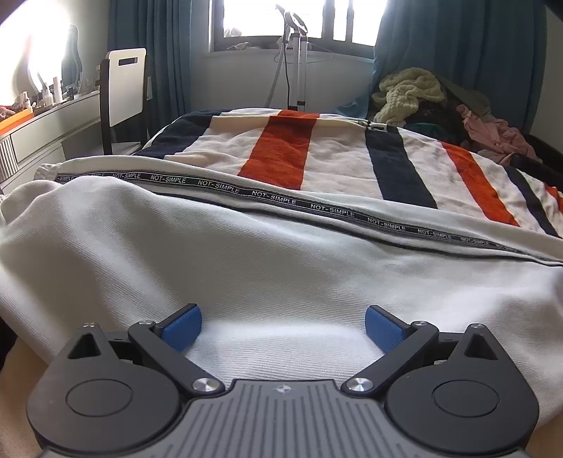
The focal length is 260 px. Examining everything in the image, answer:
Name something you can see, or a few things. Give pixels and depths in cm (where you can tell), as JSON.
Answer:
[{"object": "desk", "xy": [45, 123]}, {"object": "garment steamer pole", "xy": [295, 63], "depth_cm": 123.0}, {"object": "white chair", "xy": [125, 88], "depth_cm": 86.1}, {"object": "white garment", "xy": [246, 257]}]

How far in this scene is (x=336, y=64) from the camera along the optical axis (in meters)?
1.254

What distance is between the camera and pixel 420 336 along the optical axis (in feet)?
0.272

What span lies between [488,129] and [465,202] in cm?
105.8

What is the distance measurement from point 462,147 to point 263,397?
1390mm

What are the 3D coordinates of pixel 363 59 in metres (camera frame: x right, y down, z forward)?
(0.467, -1.105, 1.211)

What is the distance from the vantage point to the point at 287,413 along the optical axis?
1.97 inches

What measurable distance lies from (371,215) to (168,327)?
0.682 ft

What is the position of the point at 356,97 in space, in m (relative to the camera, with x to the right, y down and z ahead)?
(0.430, -0.884, 1.342)

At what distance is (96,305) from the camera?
12.3 cm

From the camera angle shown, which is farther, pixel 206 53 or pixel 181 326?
pixel 206 53

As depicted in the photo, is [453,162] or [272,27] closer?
[453,162]

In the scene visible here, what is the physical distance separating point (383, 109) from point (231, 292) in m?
1.285

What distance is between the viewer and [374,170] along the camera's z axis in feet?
1.354

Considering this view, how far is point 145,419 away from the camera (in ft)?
0.138

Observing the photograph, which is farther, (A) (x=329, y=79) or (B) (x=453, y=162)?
(A) (x=329, y=79)

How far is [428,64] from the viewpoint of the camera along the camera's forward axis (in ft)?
3.560

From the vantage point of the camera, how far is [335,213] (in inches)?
9.54
